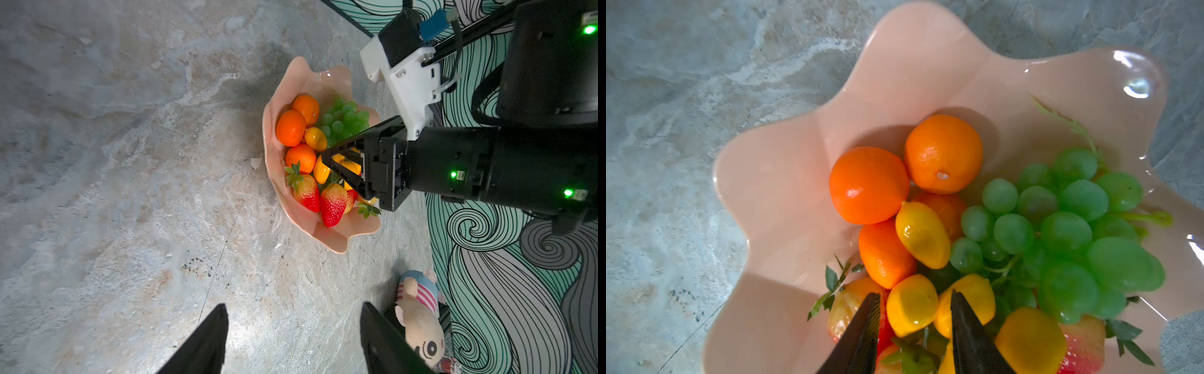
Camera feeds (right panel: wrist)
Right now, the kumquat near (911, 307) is 0.6 in from the gripper tips.
